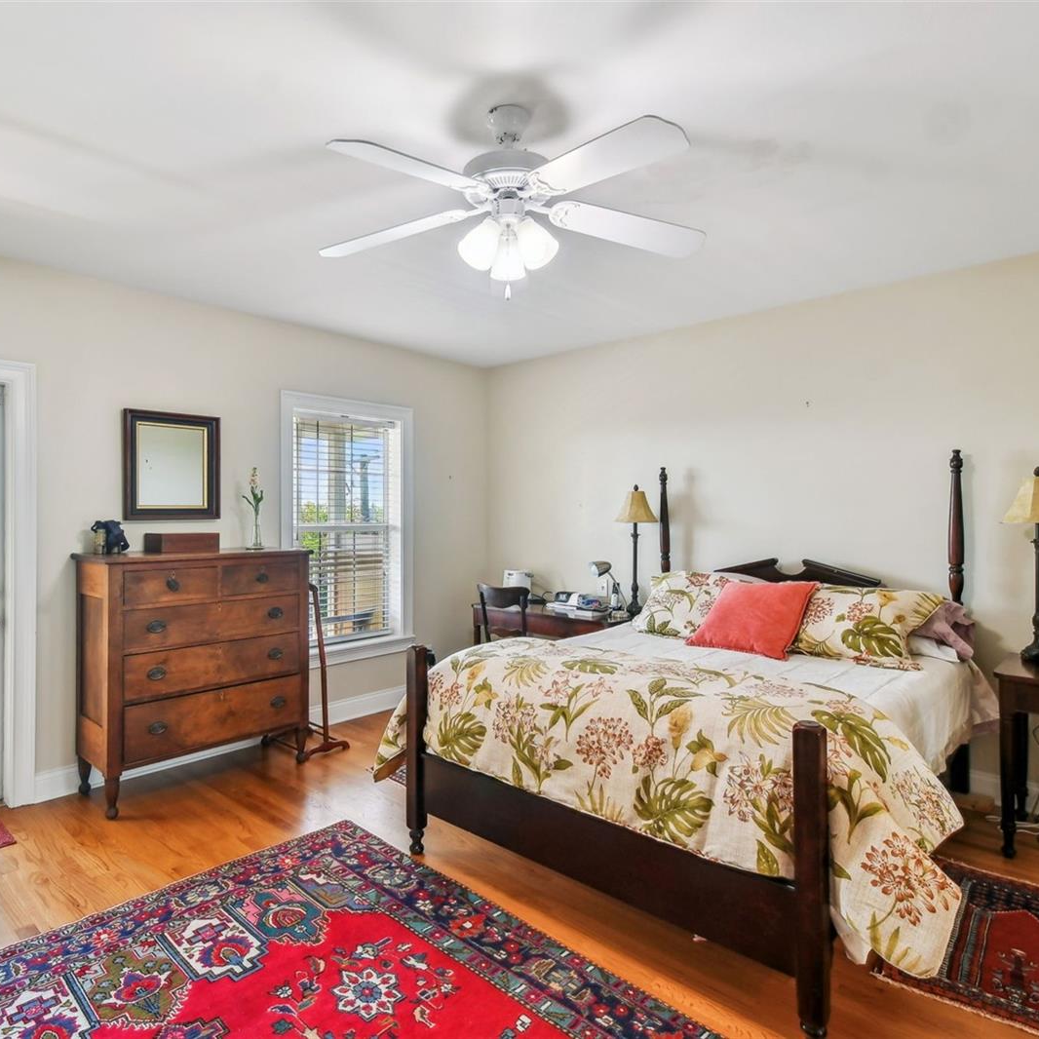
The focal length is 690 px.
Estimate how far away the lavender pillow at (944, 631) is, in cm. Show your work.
Edge pixels: (914, 630), (973, 657)
Physical span ≈ 27.5 cm
Span in the image = √((973 − 914)² + (657 − 630)²) = 65 px
Depth = focal length × physical span ÷ span in the image = 690 × 27.5 ÷ 65 = 291.9 cm
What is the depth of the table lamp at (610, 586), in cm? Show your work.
Edge pixels: (596, 560), (622, 610)
Physical span ≈ 34.5 cm
Span in the image = √((622 − 596)² + (610 − 560)²) = 56 px
Depth = focal length × physical span ÷ span in the image = 690 × 34.5 ÷ 56 = 425.1 cm
